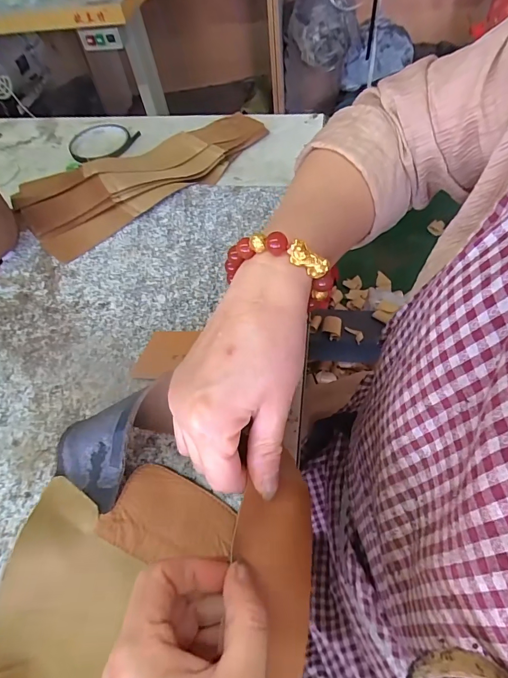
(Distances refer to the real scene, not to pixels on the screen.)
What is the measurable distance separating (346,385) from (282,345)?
0.295 metres

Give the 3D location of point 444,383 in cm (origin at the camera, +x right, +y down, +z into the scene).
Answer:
(9.0, 2.1, 18.0)

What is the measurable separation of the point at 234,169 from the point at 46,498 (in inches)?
16.53

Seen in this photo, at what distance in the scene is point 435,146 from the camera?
0.249m

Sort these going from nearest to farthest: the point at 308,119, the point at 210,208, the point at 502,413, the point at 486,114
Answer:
1. the point at 502,413
2. the point at 486,114
3. the point at 210,208
4. the point at 308,119

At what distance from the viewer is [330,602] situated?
37.9 cm

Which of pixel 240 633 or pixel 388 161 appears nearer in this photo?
pixel 240 633

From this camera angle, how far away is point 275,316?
19.3cm

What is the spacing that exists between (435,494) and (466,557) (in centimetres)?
4.0

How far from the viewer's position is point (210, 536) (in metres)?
0.240

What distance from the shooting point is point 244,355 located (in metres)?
0.188

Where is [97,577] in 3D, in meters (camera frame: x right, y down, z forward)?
(-0.091, 0.138, 0.223)

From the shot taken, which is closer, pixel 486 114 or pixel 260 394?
pixel 260 394

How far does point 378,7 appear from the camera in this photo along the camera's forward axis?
148.6 cm

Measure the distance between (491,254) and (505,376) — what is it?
63mm

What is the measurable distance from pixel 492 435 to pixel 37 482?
28.6 centimetres

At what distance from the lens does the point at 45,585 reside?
21.6cm

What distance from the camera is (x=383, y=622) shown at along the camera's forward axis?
28.4 centimetres

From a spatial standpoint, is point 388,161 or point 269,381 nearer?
point 269,381

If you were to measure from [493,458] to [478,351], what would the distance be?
0.165ft

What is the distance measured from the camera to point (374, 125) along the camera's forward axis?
25.9 cm

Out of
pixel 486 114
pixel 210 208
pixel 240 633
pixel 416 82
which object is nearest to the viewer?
pixel 240 633

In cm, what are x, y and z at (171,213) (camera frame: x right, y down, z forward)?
(-9.1, -13.8, 42.2)
